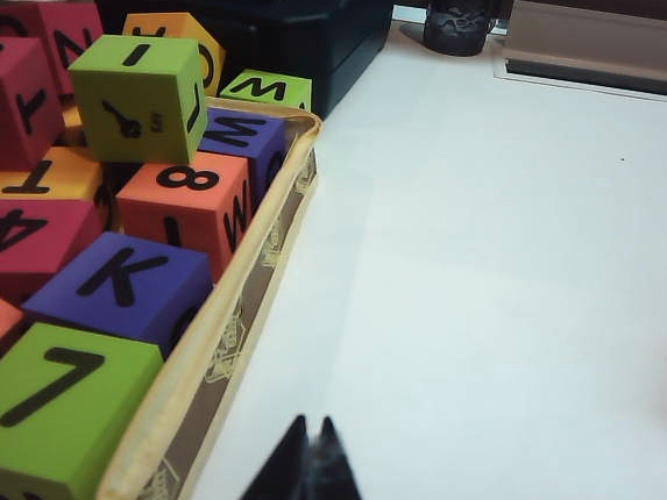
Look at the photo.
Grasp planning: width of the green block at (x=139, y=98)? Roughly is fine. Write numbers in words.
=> Seven centimetres
